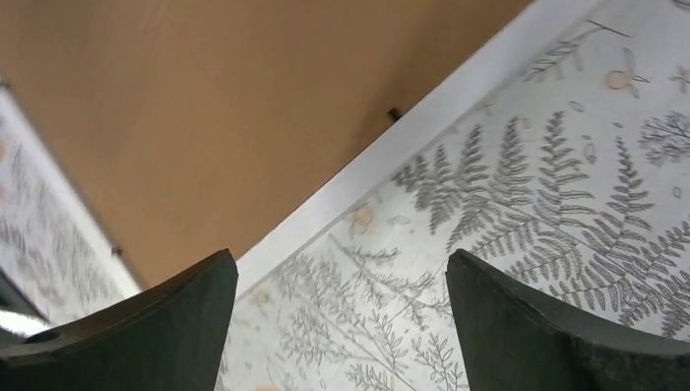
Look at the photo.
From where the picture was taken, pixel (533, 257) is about 21.6 centimetres away.
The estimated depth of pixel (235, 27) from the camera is 23.6 centimetres.
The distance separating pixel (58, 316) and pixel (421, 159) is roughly 34.4 centimetres.
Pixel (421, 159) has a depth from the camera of 22.9 centimetres.
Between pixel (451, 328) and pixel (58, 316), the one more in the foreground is pixel (451, 328).
